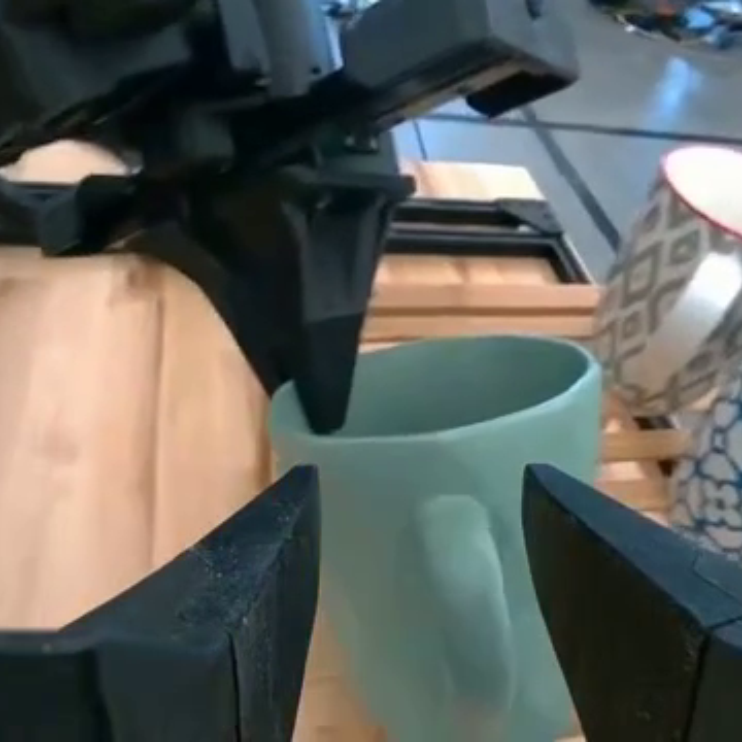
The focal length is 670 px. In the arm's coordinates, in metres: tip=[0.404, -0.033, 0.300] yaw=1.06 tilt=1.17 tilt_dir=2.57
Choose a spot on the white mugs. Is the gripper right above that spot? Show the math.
White mugs: pixel (720, 246)
Spot straight below the gripper: (362, 671)
Offset right in the image ≈ 0.132 m
Offset up in the image ≈ 0.154 m
Image right, in the arm's axes = (cos(yaw), sin(yaw)) = (cos(1.06), sin(1.06)) = (0.489, 0.872)
Image up, in the arm's axes = (-sin(yaw), cos(yaw)) = (-0.872, 0.489)
Move = offset right · image right + offset up · image up = 0.132 · (0.489, 0.872) + 0.154 · (-0.872, 0.489) = (-0.070, 0.190) m
Target = tip + move = (0.404, -0.033) + (-0.070, 0.190) = (0.334, 0.157) m
Length of the move = √((-0.070)² + 0.190²) = 0.202 m
Lined up (within 0.02 m)? 0.202 ≥ 0.02, so no
